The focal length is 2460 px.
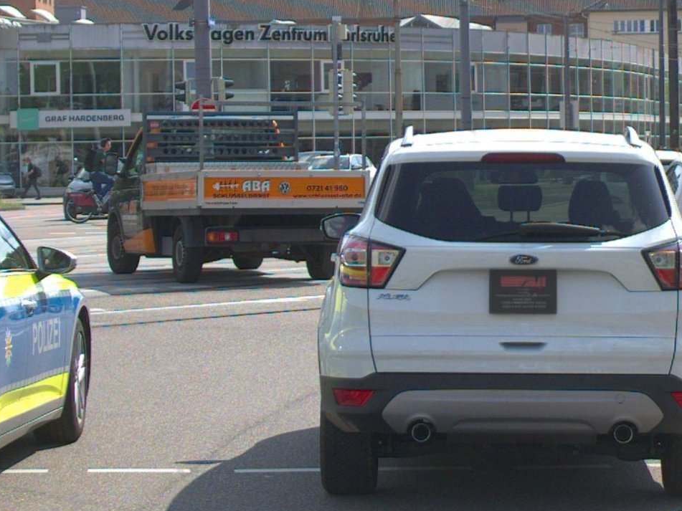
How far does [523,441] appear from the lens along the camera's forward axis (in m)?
10.1

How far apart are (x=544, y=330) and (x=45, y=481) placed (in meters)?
2.81

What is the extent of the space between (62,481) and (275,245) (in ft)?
51.1

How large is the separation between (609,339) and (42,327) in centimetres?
291

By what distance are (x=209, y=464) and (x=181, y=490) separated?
0.95 metres

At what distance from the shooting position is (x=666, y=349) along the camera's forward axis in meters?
10.1

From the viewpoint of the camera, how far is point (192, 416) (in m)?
14.9

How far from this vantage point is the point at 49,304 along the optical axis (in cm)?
1194

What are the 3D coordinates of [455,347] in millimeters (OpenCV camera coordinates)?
(472, 375, 10140)

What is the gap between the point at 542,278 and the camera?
10.1 m

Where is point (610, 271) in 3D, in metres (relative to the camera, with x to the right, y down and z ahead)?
(1.11, 0.06, 10.09)

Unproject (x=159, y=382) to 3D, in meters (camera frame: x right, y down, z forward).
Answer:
(-1.23, 0.85, 16.71)

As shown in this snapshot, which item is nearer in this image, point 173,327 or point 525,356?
point 525,356

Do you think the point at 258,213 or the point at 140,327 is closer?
the point at 140,327

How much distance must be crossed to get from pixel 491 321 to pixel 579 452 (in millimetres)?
722

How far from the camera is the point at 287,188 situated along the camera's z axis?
27.0 meters

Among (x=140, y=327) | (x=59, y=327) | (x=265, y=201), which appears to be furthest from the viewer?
(x=265, y=201)

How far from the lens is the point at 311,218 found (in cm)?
2897

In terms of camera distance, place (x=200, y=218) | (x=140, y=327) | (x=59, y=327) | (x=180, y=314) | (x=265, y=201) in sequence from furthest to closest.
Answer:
(x=200, y=218) → (x=265, y=201) → (x=180, y=314) → (x=140, y=327) → (x=59, y=327)

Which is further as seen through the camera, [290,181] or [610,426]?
[290,181]

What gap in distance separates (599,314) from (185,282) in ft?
59.2

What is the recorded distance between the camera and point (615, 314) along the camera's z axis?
10122 mm

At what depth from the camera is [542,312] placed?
33.3ft
